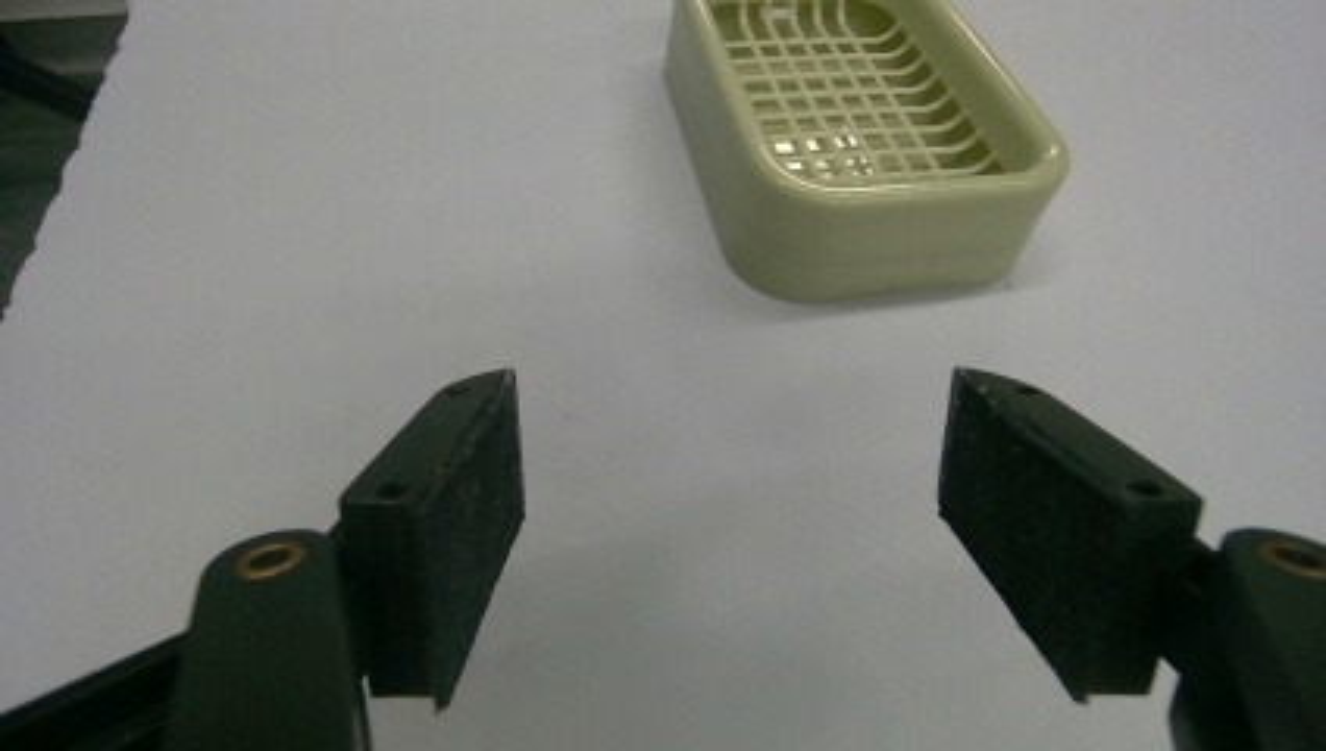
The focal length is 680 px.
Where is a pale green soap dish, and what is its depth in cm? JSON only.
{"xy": [877, 148], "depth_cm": 19.5}
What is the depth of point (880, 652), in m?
0.130
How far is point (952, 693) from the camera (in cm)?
12.6
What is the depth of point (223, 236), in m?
0.181
